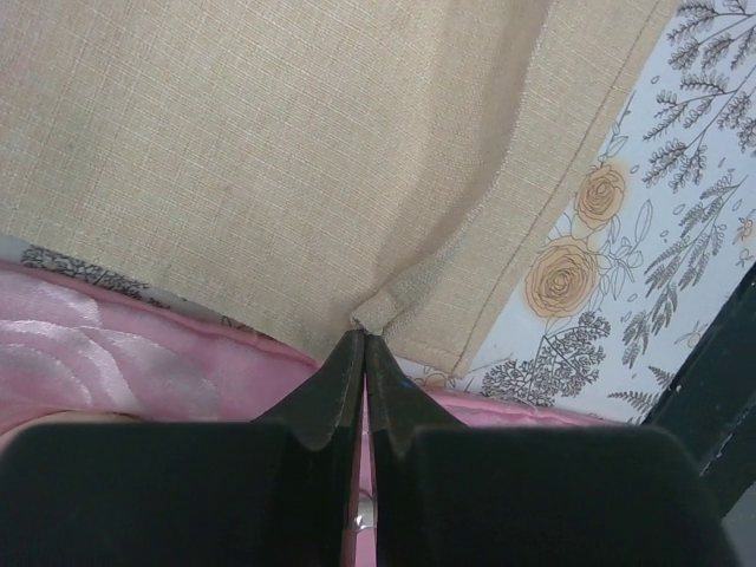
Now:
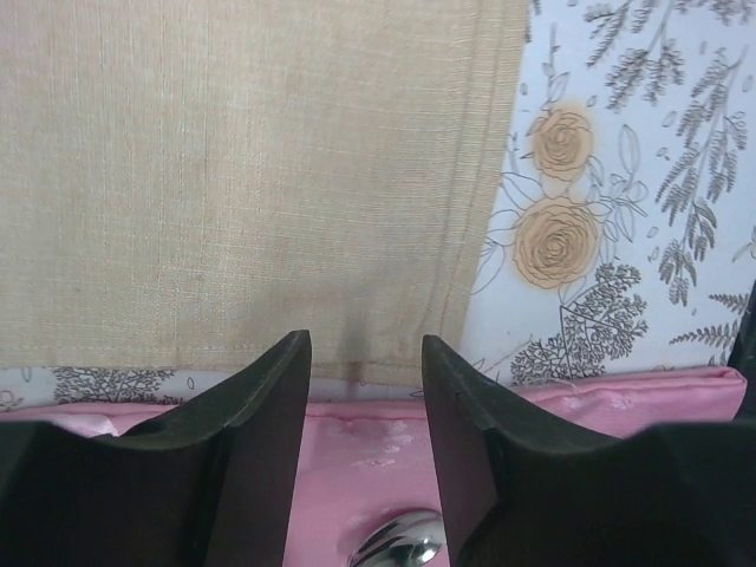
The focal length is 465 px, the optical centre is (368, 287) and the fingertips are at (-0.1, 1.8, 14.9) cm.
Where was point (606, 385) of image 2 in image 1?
[557, 416]
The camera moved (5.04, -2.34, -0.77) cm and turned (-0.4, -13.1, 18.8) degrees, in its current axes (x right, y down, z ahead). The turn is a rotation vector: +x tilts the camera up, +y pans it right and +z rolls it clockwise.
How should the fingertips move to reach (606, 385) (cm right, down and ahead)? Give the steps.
In image 1: (557, 416)
Lens distortion: small
Without the rotation = (557, 416) rotated by (0.4, 13.1, -18.8) degrees = (732, 334)
Parallax in x = 732 - 606 = 126 px
Pixels from centre = 732 - 368 = 364 px
Depth = (focal length × move right - pixels from centre × move ahead) / parallax = (465 × 5.04 - 364 × (-0.77)) / 126 = (2343.6 - (-280.28)) / 126 = 2623.88 / 126 = 20.8 cm
Right of the camera ≈ 10.8 cm
Down from the camera ≈ 4.4 cm
From the fingertips = (right, down, depth) - fingertips = (10.8, 4.4, 20.8) - (-0.1, 1.8, 14.9) = (10.9, 2.6, 5.9) cm
Between the fingers? no
